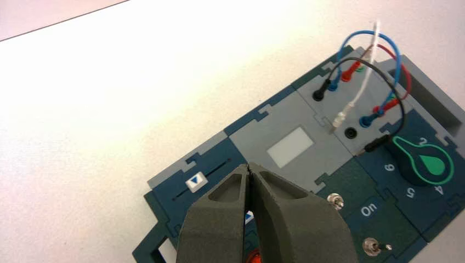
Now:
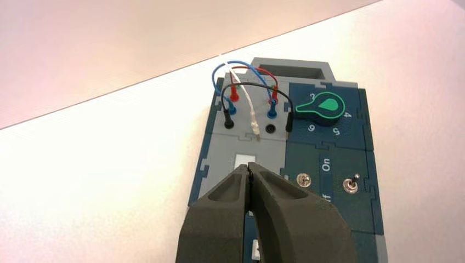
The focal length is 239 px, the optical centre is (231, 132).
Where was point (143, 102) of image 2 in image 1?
[99, 35]
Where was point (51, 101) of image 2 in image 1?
out of view
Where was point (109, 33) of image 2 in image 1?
out of view
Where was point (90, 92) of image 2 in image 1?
[32, 22]
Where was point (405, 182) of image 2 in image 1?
hidden
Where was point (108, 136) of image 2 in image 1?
[61, 74]
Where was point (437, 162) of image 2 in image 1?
hidden
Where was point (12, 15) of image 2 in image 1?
out of view
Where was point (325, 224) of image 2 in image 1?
on the gripper
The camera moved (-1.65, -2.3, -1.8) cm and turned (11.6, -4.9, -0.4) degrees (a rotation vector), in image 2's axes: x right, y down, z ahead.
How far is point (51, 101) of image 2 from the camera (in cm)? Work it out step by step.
Same point in image 1: out of view, so can't triangulate
Estimated depth ≈ 46.2 cm
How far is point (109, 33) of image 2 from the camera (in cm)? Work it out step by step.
Same point in image 1: out of view, so can't triangulate
Estimated depth ≈ 40.5 cm
